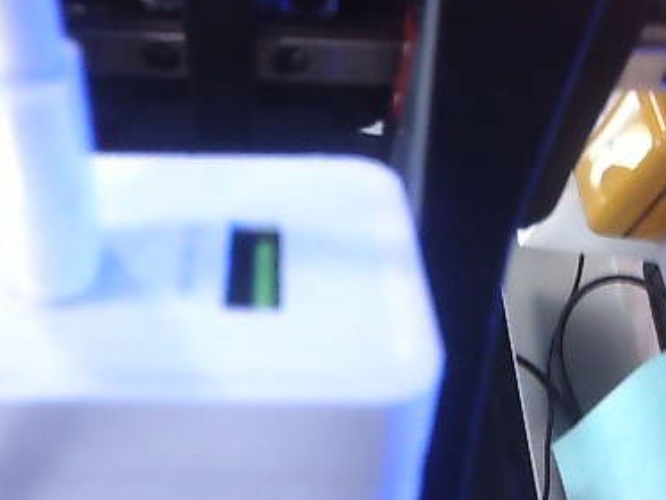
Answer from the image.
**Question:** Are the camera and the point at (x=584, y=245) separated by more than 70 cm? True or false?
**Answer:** False.

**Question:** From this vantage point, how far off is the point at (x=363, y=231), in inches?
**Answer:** About 2.5 in.

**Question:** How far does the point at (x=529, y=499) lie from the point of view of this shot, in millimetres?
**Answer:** About 385 mm.

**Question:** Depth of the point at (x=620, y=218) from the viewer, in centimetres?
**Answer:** About 45.0 cm.

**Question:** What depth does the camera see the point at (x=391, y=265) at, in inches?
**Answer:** About 2.4 in.

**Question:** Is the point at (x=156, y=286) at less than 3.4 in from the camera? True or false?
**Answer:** True.

